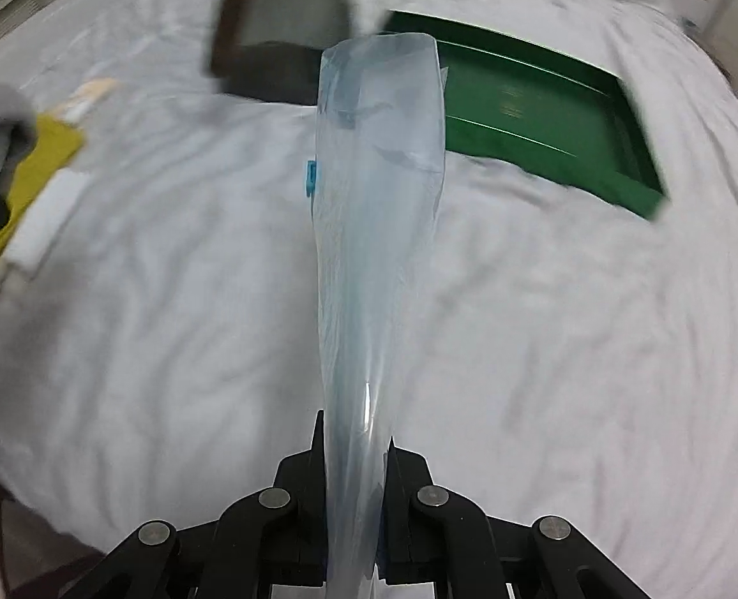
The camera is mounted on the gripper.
The spot at (x=231, y=242) is how far from the camera in cm? Return JSON.

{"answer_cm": 31.5}

The spot at (x=481, y=276) is how far from the camera in cm? Return JSON.

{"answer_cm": 32.7}

The spot at (x=606, y=525) is how far from the camera in cm? Return JSON.

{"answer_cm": 24.3}

The spot at (x=373, y=281) is how far from the camera in cm? Return JSON.

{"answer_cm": 11.9}

